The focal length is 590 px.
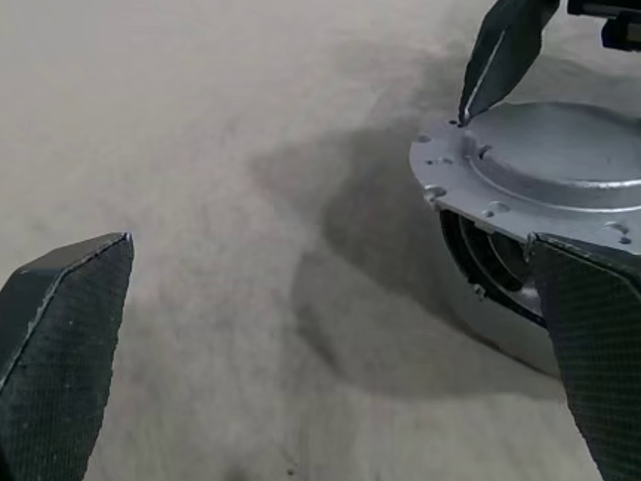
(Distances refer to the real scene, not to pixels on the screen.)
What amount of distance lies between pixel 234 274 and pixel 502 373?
97 millimetres

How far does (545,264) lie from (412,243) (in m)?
0.124

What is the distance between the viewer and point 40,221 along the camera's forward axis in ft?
0.765

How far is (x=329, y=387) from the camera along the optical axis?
18.5 centimetres

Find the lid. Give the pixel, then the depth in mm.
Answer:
[578,150], 168 mm

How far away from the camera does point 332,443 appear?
17.3 centimetres

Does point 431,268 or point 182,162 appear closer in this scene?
point 431,268

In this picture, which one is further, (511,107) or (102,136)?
(102,136)

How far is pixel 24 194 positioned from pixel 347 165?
144 mm

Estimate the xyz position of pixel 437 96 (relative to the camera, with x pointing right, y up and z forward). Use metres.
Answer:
(0.059, 0.073, 0.293)

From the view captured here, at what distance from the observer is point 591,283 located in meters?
0.086

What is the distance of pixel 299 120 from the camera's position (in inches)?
10.96

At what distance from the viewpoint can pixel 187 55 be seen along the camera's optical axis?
323 millimetres

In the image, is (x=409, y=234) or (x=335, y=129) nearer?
(x=409, y=234)

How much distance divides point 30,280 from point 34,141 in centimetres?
22.7

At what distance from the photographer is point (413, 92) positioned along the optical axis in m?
0.295

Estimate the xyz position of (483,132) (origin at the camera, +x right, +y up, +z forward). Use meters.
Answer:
(0.051, 0.034, 0.183)

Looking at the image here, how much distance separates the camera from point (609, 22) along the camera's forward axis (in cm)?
21.3
